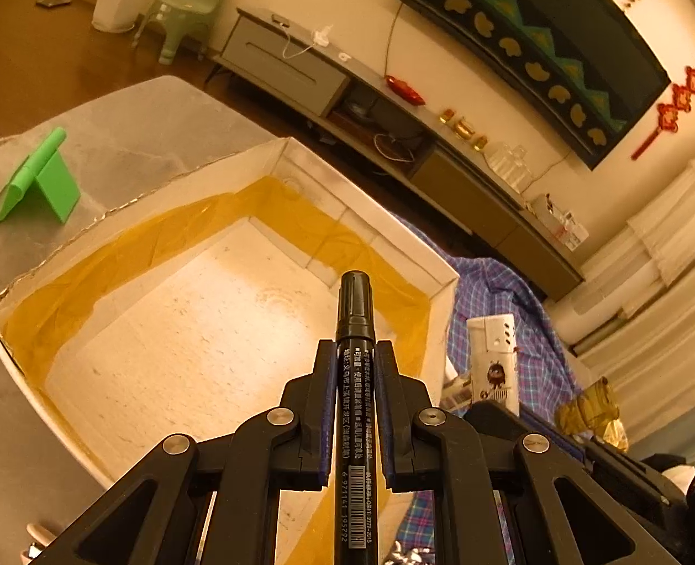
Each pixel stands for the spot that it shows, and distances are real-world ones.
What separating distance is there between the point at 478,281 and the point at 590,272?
1.562 m

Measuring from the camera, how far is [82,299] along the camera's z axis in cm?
17.3

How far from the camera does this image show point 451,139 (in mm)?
1425

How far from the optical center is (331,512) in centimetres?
19.5

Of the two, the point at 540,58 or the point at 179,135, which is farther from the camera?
the point at 540,58

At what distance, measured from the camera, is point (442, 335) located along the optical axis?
0.266 metres

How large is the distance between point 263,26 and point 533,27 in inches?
49.24

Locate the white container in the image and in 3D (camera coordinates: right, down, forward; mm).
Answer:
[223, 338], at (-108, 50, 283)

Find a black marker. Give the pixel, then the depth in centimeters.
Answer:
(355,370), 11.3 centimeters

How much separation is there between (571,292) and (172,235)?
206.7 centimetres

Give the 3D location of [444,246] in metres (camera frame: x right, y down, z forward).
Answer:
(0.500, -0.181, 1.705)

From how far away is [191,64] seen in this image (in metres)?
1.451

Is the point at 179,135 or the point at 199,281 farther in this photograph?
the point at 179,135

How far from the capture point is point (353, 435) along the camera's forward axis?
0.102 meters

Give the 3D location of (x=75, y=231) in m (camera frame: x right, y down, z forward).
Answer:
(-0.258, -0.043, 0.245)

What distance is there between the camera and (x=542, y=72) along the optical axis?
3.976 ft

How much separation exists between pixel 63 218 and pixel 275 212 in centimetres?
23.0

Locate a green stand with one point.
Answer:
(38, 179)

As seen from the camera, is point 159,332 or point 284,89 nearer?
point 159,332

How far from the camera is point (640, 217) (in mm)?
1399
